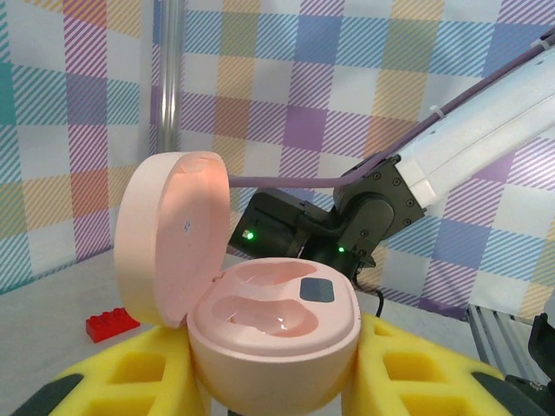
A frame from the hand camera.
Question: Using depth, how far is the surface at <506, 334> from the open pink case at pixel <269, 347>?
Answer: about 70 cm

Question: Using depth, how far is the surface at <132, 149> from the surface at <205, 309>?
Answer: about 77 cm

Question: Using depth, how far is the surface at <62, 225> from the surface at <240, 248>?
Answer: about 48 cm

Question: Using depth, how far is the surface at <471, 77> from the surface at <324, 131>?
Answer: about 28 cm

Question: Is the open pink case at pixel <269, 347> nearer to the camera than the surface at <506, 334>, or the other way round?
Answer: the open pink case at pixel <269, 347>

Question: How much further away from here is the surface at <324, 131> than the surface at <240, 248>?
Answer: about 40 cm

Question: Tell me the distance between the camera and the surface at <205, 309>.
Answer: about 7 cm

